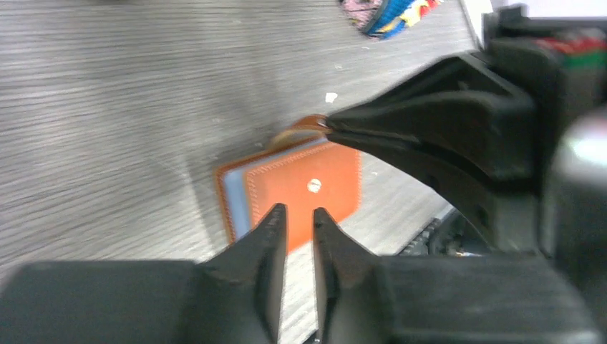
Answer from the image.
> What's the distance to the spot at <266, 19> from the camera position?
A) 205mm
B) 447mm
A) 205mm
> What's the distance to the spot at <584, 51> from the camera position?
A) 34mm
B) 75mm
B) 75mm
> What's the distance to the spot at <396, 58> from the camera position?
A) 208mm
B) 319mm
B) 319mm
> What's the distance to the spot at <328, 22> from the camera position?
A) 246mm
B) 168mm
A) 246mm
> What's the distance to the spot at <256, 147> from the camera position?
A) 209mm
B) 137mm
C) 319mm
A) 209mm
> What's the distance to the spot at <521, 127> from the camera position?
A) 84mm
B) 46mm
A) 84mm
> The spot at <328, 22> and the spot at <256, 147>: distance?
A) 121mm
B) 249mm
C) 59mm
A) 121mm
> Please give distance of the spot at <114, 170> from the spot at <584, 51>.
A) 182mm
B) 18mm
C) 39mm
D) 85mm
A) 182mm
